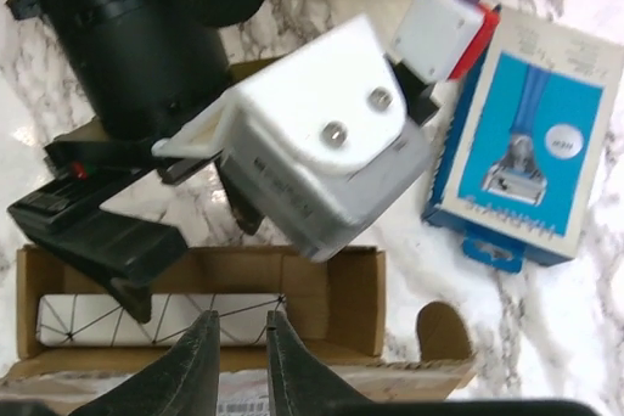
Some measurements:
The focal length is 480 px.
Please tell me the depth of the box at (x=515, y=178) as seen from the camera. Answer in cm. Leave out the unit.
37.7

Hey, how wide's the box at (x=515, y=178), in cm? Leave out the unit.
12.1

